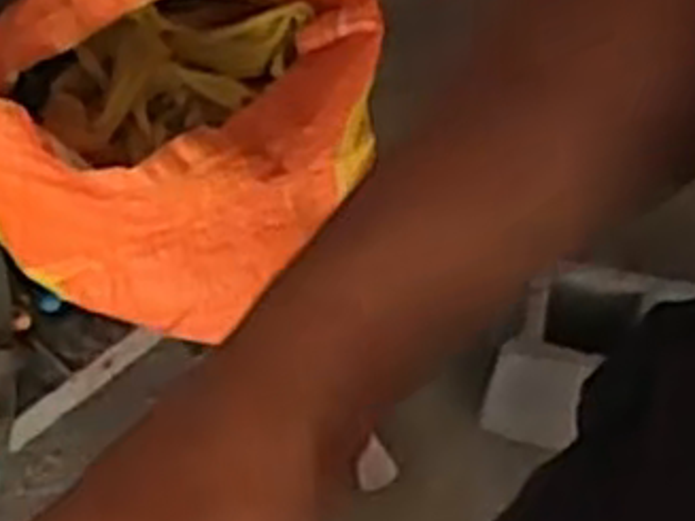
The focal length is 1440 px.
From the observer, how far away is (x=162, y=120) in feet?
3.689

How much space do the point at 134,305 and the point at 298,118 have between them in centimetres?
20.8

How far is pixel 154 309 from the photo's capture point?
45.18 inches

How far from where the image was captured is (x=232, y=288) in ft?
3.771

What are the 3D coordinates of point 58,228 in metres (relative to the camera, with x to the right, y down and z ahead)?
(-0.213, -0.024, 1.066)

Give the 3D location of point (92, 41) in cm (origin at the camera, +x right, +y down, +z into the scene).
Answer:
(-19.4, -16.7, 110.0)

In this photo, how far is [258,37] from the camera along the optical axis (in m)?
1.135

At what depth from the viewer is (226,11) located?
116.0 cm

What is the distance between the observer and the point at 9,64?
1.043 metres

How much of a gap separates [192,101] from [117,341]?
0.207 m

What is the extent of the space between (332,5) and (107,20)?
0.178 m

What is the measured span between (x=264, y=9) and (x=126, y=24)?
4.40 inches

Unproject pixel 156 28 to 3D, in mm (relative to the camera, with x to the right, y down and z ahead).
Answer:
(-150, -181, 1128)

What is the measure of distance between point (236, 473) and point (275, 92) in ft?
2.484

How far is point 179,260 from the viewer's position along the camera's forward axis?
3.674ft

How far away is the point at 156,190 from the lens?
1.012 meters

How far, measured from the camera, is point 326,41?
3.680ft
